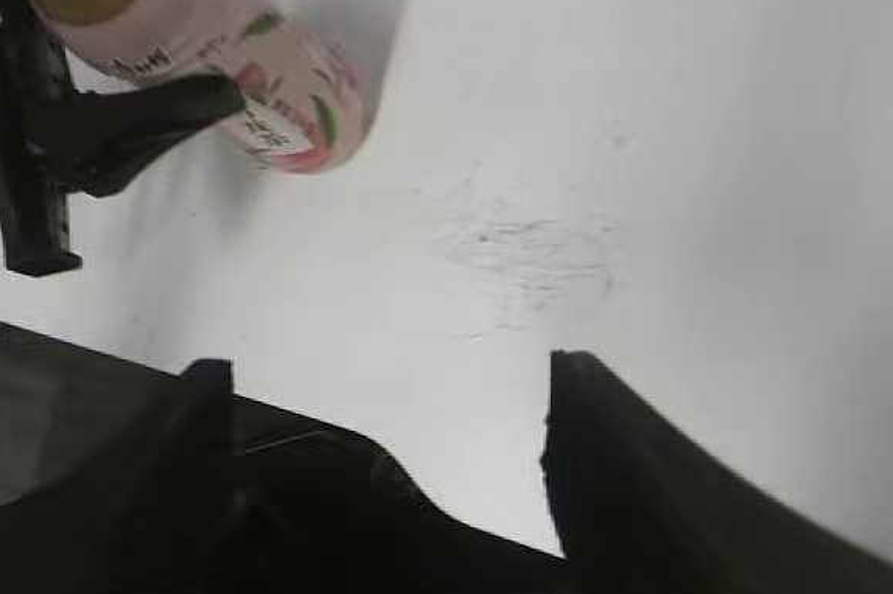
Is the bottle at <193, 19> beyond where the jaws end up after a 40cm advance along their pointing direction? nope
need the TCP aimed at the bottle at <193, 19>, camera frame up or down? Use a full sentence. To point straight at the bottle at <193, 19>, the robot's hand shifts in its camera picture up.
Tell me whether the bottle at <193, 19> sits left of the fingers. yep
